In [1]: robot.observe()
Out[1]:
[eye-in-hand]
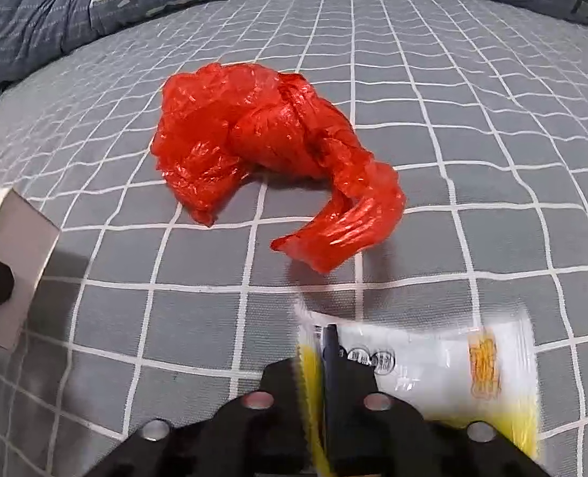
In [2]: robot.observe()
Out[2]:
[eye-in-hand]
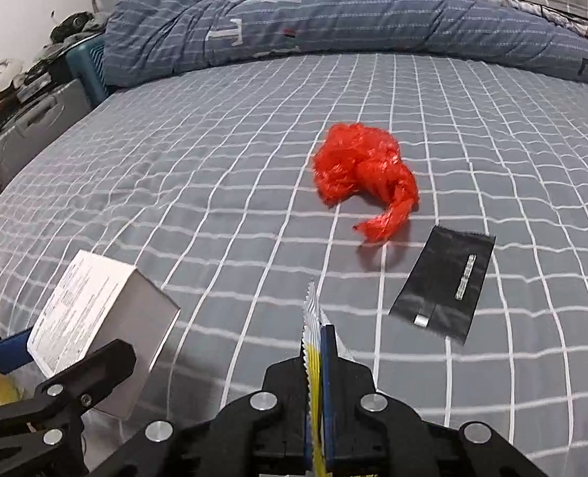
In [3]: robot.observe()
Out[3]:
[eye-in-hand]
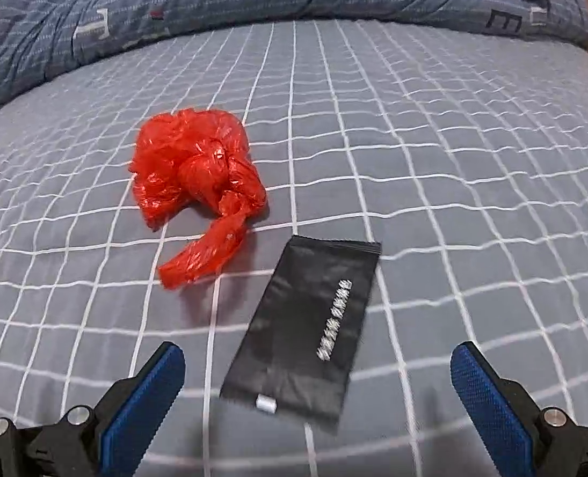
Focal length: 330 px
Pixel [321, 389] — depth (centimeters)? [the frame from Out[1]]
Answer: about 8.8cm
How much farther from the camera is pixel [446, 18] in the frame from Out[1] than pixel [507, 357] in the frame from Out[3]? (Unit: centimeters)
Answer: 22.3cm
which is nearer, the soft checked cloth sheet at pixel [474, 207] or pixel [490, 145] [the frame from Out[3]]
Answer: the soft checked cloth sheet at pixel [474, 207]
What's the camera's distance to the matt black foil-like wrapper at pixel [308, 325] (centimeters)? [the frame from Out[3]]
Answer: about 17.1cm
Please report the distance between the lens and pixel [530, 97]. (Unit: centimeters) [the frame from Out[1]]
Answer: about 21.6cm
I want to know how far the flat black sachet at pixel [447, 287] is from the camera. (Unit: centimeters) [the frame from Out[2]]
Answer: about 23.3cm
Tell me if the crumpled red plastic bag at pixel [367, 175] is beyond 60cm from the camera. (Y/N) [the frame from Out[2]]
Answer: N
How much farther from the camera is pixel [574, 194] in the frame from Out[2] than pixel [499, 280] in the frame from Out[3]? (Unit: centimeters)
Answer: 10.4cm
